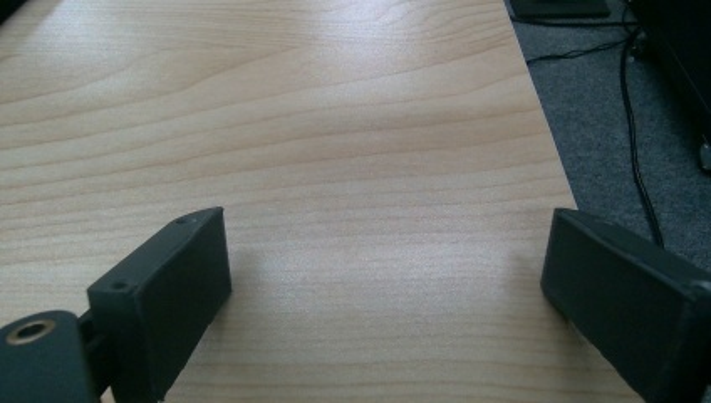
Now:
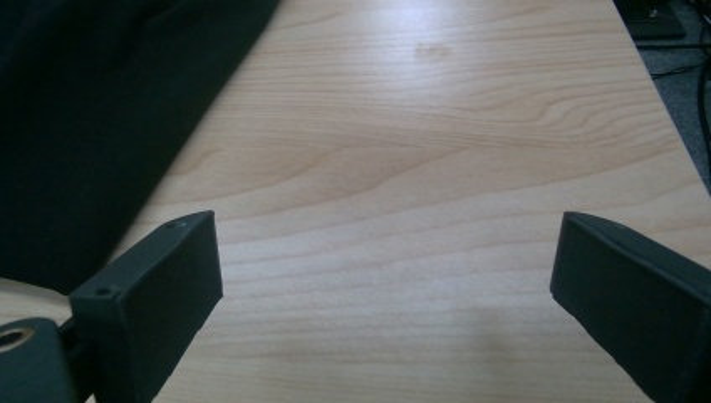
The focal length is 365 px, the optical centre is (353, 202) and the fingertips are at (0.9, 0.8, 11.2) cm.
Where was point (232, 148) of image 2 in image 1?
[32, 53]
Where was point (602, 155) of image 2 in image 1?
[437, 50]
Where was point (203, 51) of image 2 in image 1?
out of view
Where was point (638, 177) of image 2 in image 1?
[468, 69]
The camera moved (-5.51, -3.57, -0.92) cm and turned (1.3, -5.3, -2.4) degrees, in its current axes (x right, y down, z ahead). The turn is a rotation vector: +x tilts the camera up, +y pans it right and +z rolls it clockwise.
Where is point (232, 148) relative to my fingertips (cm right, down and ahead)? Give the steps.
Match in image 1: (32, 53)
Lens distortion: small
Without the rotation = (32, 53) rotated by (-1.3, 5.3, 2.4) degrees = (96, 61)
Parallax in x = 96 - 232 = -136 px
Pixels from centre = 96 - 353 = -257 px
Depth = (focal length * move right - pixels from centre * move ahead) / parallax = (365 * (-5.51) - (-257) * (-0.92)) / (-136) = (-2011.15 - 236.44) / (-136) = -2247.59 / (-136) = 16.5 cm
Right of the camera = (x - centre x) * depth / focal length = (232 - 353) * 16.5 / 365 = -5.5 cm
Down from the camera = (y - centre y) * depth / focal length = (148 - 202) * 16.5 / 365 = -2.4 cm
From the fingertips = (right, down, depth) - fingertips = (-5.5, -2.4, 16.5) - (0.9, 0.8, 11.2) = (-6.4, -3.2, 5.3) cm
Would the fingertips close on that exact spot? no
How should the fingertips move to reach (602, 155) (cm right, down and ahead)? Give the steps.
Match in image 1: (437, 50)
Lens distortion: small
Without the rotation = (437, 50) rotated by (-1.3, 5.3, 2.4) degrees = (479, 60)
Parallax in x = 479 - 602 = -123 px
Pixels from centre = 479 - 353 = 126 px
Depth = (focal length * move right - pixels from centre * move ahead) / parallax = (365 * (-5.51) - 126 * (-0.92)) / (-123) = (-2011.15 - (-115.92)) / (-123) = -1895.23 / (-123) = 15.4 cm
Right of the camera = (x - centre x) * depth / focal length = (602 - 353) * 15.4 / 365 = 10.5 cm
Down from the camera = (y - centre y) * depth / focal length = (155 - 202) * 15.4 / 365 = -2.0 cm
From the fingertips = (right, down, depth) - fingertips = (10.5, -2.0, 15.4) - (0.9, 0.8, 11.2) = (9.6, -2.8, 4.2) cm
Would the fingertips close on that exact spot? no
